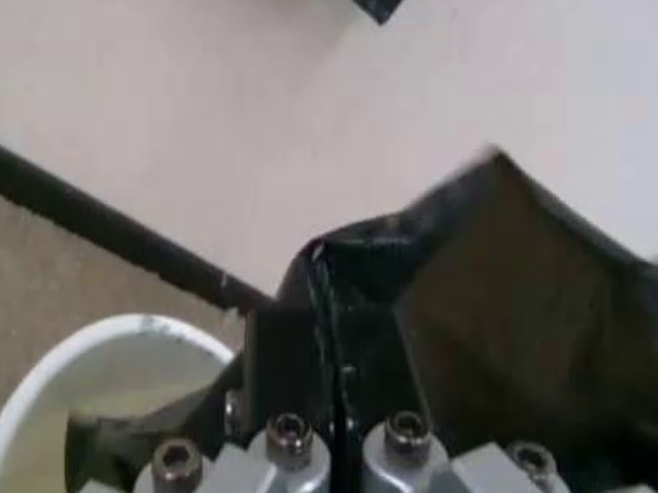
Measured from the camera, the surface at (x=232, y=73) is 57.6 cm away.
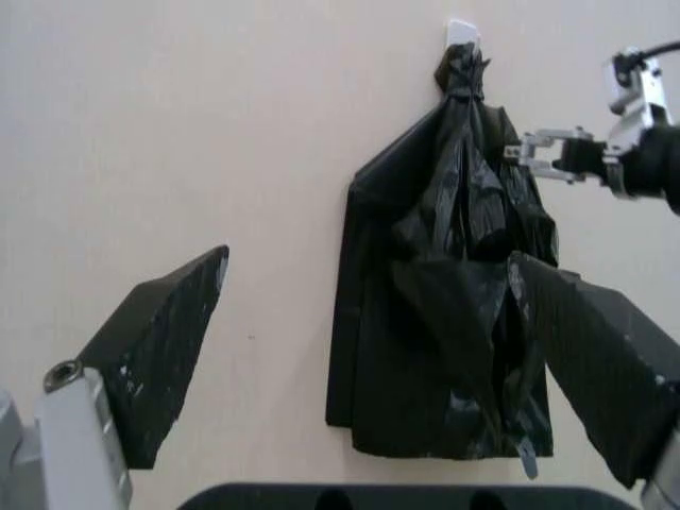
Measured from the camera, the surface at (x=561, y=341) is 9.7 cm away.
